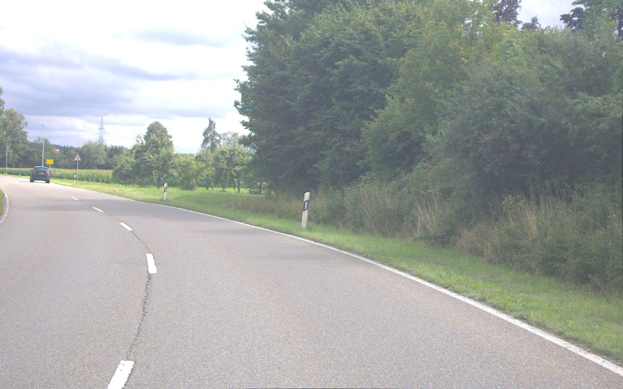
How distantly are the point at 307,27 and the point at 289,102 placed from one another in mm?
4520

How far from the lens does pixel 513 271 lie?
58.4ft

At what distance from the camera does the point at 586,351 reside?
31.8 ft

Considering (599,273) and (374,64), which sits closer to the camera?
(599,273)

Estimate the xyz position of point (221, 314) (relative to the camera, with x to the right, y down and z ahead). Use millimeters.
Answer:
(-964, 1353, 12174)

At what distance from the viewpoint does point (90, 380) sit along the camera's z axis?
8.48 meters

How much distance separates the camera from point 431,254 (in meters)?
20.4

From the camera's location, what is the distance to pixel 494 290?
46.6ft

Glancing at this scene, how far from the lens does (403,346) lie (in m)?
10.0

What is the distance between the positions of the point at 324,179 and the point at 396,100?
20.2ft

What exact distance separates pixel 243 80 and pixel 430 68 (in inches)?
893

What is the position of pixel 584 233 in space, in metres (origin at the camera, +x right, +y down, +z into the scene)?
(4.01, 0.63, 16.20)

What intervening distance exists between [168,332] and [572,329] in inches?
153

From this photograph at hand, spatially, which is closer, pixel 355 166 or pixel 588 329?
pixel 588 329

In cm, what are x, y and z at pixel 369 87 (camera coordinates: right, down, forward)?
(191, -327, 3530)

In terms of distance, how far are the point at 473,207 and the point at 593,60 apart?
3948 mm

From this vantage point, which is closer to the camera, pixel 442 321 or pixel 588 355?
pixel 588 355

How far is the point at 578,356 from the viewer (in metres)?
9.44

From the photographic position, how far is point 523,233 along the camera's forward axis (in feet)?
60.7

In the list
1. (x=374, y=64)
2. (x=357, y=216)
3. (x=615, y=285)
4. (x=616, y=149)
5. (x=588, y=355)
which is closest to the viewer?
(x=588, y=355)

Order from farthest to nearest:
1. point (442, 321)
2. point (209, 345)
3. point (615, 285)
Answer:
point (615, 285), point (442, 321), point (209, 345)

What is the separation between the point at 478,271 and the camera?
17.9 meters

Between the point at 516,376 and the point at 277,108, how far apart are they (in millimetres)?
37727
